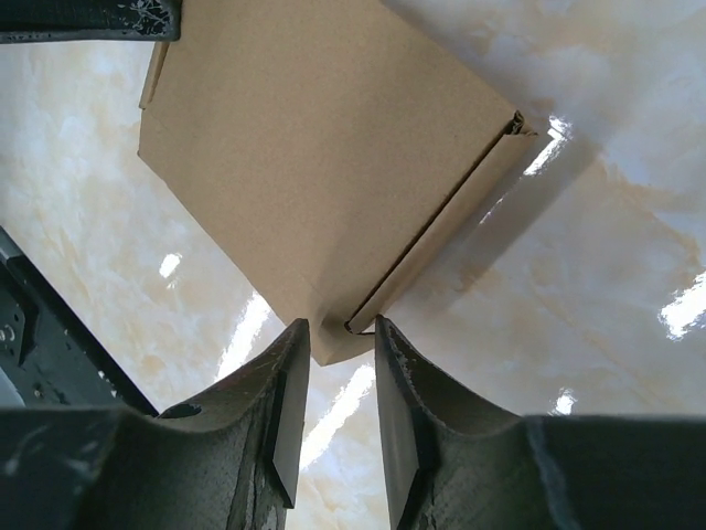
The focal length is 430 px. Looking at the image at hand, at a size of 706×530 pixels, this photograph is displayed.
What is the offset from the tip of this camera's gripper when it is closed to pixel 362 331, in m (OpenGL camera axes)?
(0.007, -0.003, -0.010)

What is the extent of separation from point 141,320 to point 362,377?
6.08 inches

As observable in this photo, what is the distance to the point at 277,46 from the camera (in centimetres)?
14.8

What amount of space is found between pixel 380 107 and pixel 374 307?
0.066 metres

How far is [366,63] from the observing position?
5.25 inches

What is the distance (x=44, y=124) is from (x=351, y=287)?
24.2 cm

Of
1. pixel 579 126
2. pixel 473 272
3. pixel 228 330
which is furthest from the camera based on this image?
pixel 228 330

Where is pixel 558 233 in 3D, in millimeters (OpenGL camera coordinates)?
(64, 11, -134)

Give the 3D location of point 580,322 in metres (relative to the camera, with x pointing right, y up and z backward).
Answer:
(0.073, -0.017, -0.137)

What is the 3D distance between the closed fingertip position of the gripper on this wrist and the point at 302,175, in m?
0.055

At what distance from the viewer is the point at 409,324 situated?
169 millimetres

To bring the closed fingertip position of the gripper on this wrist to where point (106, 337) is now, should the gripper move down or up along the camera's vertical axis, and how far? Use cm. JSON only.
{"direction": "down", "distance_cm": 2.6}

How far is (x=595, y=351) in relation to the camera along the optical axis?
5.40 inches

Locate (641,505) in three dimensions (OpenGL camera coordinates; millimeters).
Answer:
(20, -17, -30)

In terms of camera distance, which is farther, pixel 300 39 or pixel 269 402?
pixel 300 39

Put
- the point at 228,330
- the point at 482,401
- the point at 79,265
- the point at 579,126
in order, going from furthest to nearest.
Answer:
the point at 79,265, the point at 228,330, the point at 579,126, the point at 482,401

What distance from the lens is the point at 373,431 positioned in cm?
19.2

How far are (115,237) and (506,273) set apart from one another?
22.4 cm

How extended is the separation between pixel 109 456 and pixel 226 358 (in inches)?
8.22

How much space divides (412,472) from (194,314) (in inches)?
7.61

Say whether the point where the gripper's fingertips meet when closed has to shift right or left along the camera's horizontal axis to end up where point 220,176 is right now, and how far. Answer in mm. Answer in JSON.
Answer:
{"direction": "left", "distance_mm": 50}

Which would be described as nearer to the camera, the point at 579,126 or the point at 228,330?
the point at 579,126

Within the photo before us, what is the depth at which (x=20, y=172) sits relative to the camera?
295 millimetres

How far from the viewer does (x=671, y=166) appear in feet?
0.380

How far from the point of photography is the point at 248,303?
21.2 cm

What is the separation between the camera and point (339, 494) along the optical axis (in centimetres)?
21.3

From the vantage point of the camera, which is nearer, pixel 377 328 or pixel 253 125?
pixel 377 328
